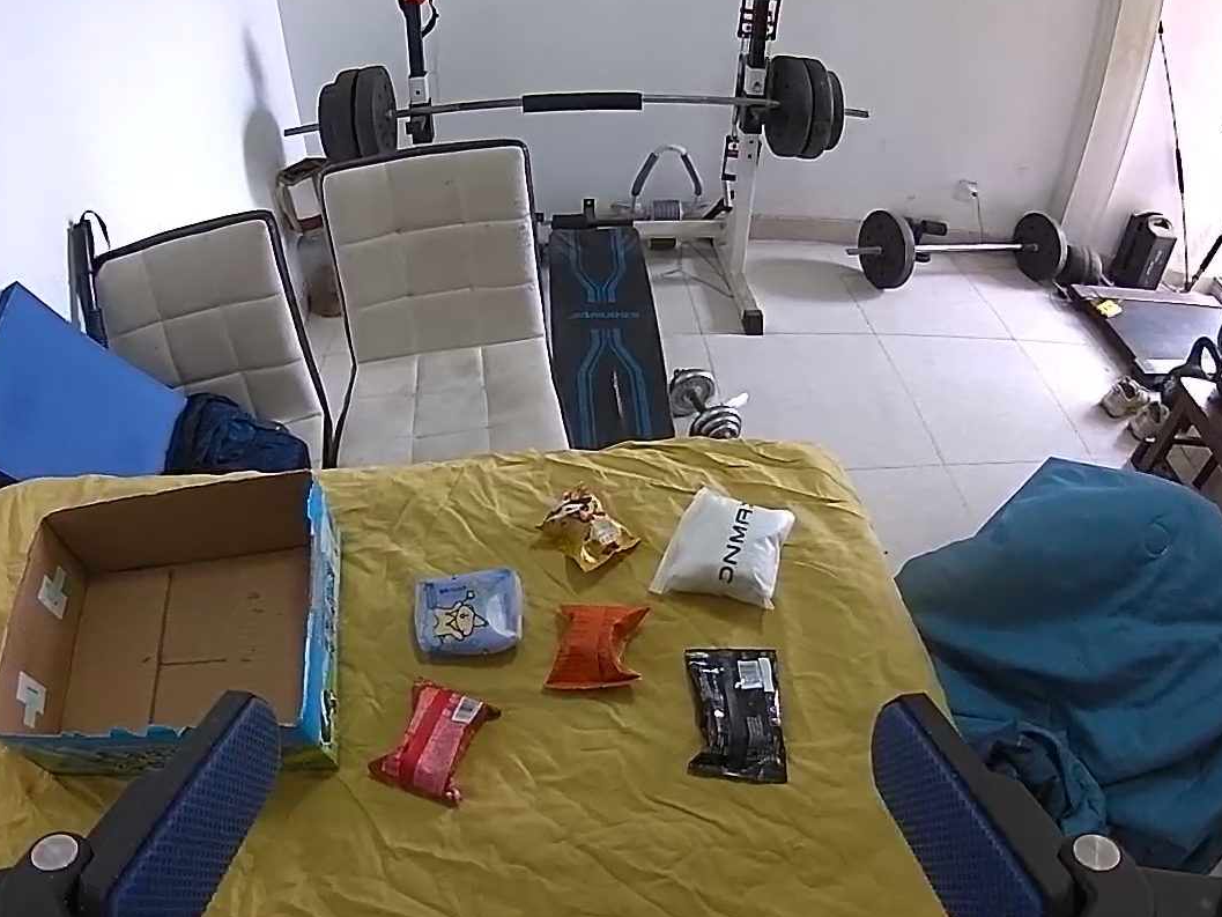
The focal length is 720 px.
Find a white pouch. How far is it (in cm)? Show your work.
Pixel: (725, 546)
Opposite edges: (671, 538), (778, 567)
Size in pixels = √((778 − 671)² + (567 − 538)²) = 111 px
True size ≈ 10.4 cm
Depth = focal length × true size / size in pixels = 720 × 10.4 / 111 = 67.5 cm
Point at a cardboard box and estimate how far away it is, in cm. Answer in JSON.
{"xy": [153, 604], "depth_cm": 64.7}
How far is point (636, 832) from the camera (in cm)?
51.6
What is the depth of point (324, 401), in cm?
129.3
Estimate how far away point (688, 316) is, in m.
2.153
